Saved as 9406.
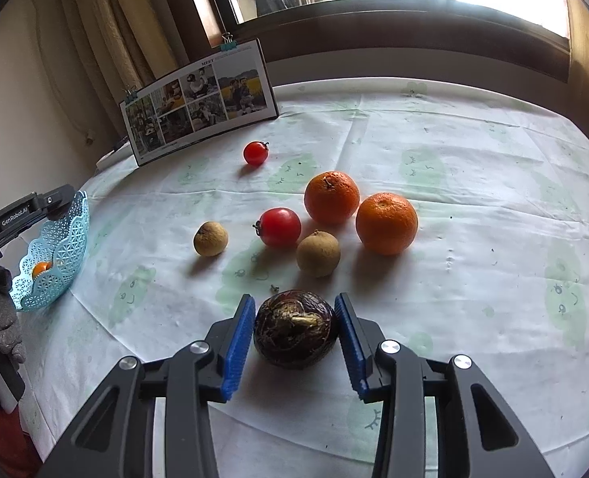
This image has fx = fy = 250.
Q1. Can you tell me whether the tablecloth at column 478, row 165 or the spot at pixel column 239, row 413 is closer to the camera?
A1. The spot at pixel column 239, row 413

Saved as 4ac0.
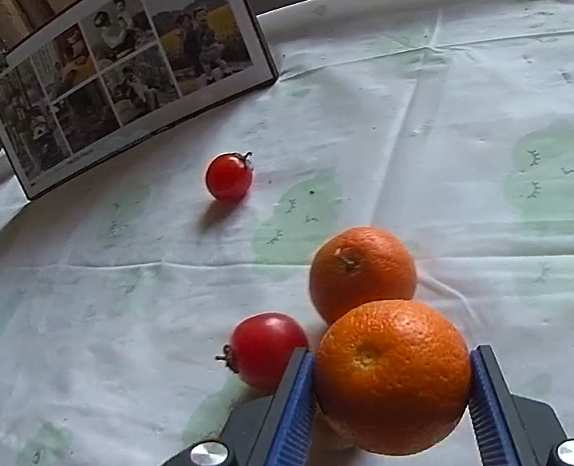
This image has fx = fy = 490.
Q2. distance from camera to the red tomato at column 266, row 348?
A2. About 16.8 cm

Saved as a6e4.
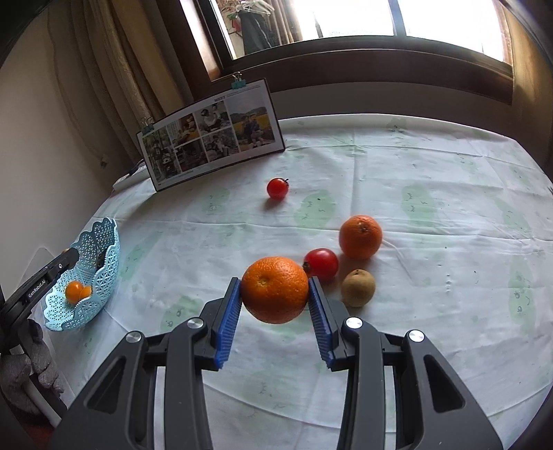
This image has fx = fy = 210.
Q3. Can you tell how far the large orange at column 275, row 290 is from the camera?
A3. About 10.4 cm

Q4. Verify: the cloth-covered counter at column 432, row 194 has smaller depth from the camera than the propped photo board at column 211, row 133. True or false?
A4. True

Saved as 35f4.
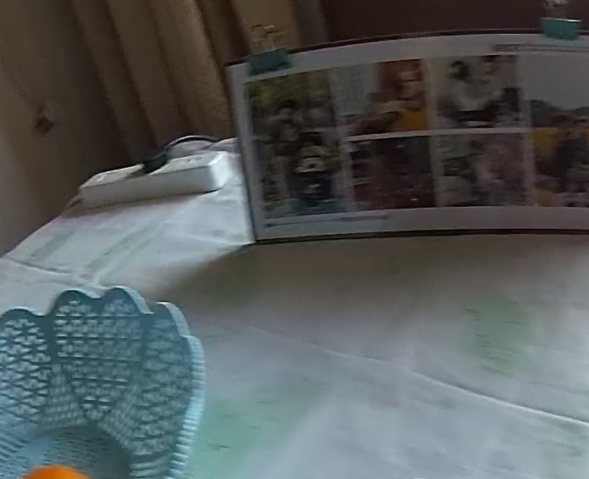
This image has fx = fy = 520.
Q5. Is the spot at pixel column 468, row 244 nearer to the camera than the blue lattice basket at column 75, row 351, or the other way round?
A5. The blue lattice basket at column 75, row 351

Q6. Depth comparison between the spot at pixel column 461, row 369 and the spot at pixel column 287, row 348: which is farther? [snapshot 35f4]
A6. The spot at pixel column 287, row 348

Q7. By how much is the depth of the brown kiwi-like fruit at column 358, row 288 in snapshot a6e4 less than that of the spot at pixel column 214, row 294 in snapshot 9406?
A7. 2.2 cm

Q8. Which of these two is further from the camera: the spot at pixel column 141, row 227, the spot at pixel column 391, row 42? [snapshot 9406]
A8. The spot at pixel column 391, row 42

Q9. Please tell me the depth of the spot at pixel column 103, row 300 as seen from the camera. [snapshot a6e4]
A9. About 19.7 cm

